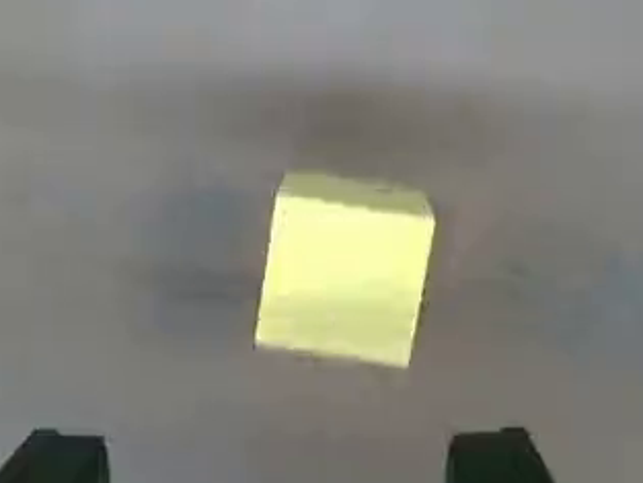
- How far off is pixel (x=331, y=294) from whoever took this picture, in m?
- 0.312 m
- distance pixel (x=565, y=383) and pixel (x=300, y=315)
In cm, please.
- 14.8 cm
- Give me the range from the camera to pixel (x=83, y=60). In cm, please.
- 35.4 cm
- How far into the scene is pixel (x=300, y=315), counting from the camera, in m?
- 0.315 m
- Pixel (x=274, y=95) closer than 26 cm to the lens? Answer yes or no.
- no
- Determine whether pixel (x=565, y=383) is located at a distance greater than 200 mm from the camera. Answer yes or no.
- yes
